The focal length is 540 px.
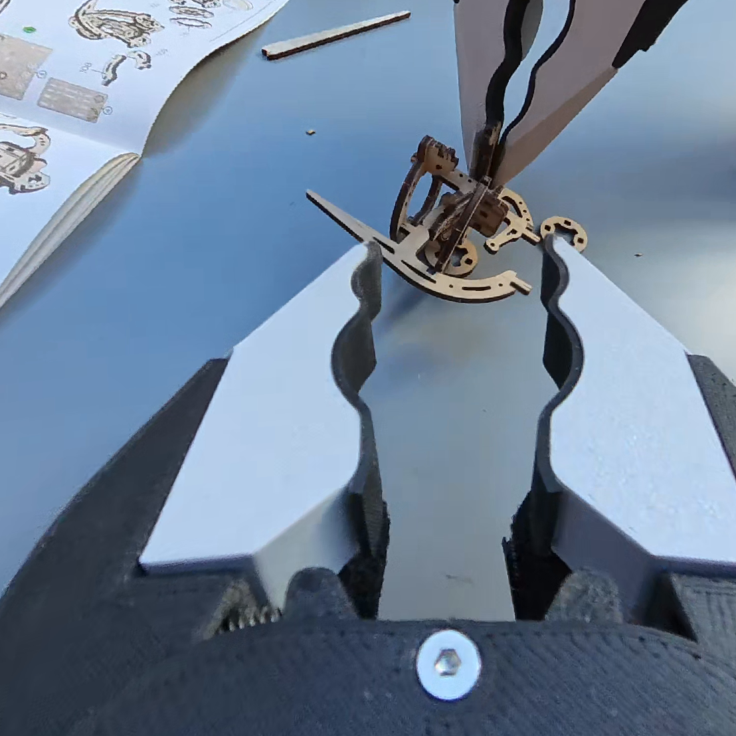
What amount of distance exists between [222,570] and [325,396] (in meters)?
0.028

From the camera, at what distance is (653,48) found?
0.303 metres

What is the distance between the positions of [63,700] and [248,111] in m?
0.237

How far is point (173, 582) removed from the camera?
2.77 inches

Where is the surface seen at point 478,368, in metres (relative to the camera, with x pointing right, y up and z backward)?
(0.041, 0.001, -0.190)

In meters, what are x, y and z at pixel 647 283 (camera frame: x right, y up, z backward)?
(0.122, 0.037, -0.212)

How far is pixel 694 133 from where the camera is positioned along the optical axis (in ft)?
0.866

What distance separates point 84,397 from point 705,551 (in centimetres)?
17.1

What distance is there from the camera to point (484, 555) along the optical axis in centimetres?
16.2

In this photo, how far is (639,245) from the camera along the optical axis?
0.728 feet

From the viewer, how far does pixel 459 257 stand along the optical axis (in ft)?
0.676

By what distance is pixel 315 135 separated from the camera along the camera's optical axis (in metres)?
0.240

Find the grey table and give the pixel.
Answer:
(213,213)

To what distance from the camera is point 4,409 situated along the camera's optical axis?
0.582ft

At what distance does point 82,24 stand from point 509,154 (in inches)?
7.80
